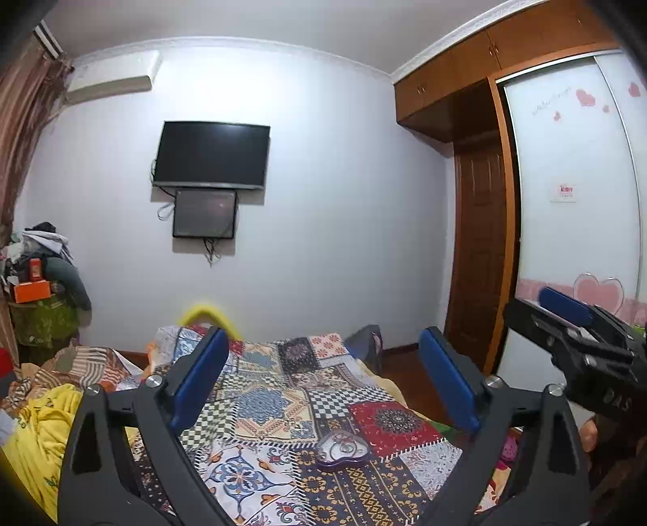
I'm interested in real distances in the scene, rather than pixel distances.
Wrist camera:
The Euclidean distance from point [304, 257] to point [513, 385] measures 5.0 ft.
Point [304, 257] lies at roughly 5.5 ft from the camera.
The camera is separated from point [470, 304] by 6.1 ft.
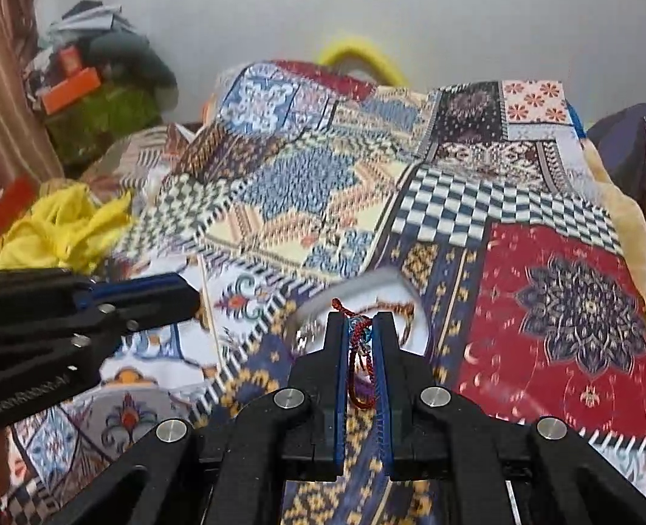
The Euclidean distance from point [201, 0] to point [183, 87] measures 1.5 ft.
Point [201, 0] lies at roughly 4.1 ft from the camera.
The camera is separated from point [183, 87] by 5.2 ft.
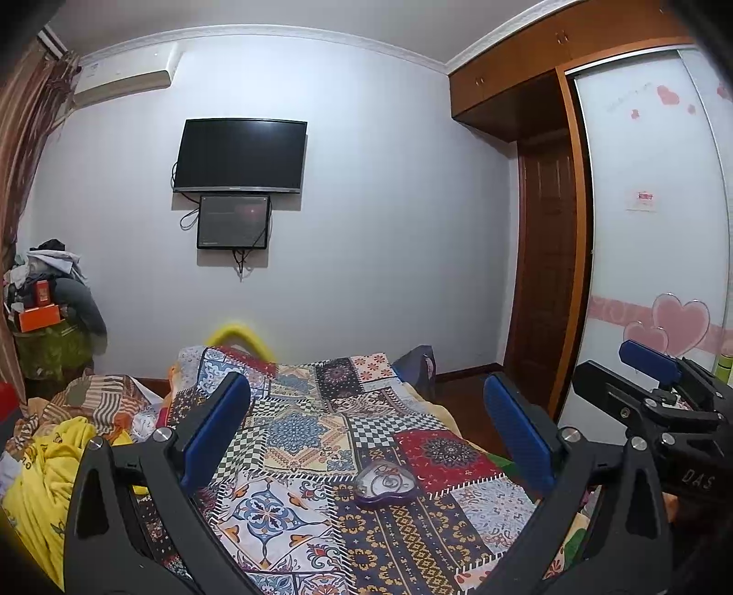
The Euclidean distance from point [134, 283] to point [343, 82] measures 5.8 ft.
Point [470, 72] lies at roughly 4.7 ft from the camera.
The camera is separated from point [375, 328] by 5.8 ft.
